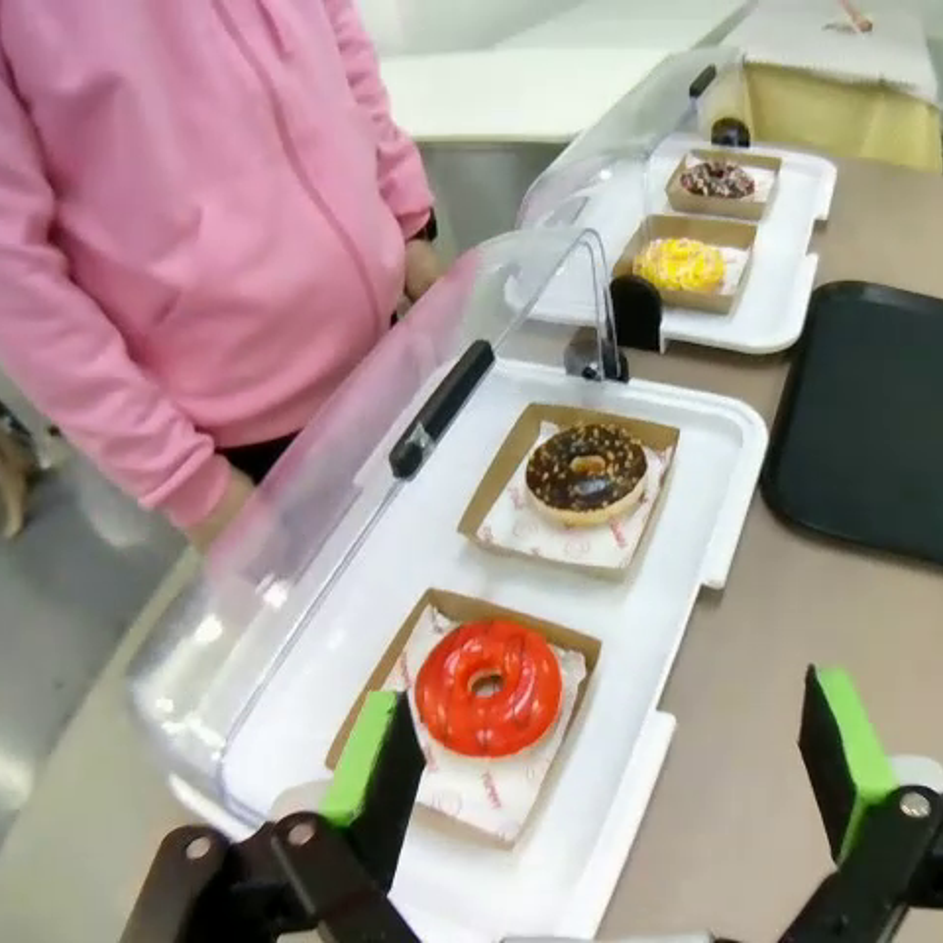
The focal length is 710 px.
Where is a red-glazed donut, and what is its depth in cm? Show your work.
Pixel: (472, 721)
Edge pixels: (415, 689), (560, 689)
Size in the image = 560 − 415 = 145 px
True size ≈ 9.0 cm
Distance from the camera = focal length × true size ÷ size in the image = 710 × 9.0 ÷ 145 = 44.1 cm
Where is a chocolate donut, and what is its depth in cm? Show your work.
Pixel: (586, 472)
Edge pixels: (525, 475), (645, 475)
Size in the image = 645 − 525 = 120 px
True size ≈ 9.1 cm
Distance from the camera = focal length × true size ÷ size in the image = 710 × 9.1 ÷ 120 = 53.8 cm
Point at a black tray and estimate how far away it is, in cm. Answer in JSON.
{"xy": [914, 450], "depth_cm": 54.9}
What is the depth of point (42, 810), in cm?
42.4
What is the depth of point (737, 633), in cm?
46.7
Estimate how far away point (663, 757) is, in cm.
39.2
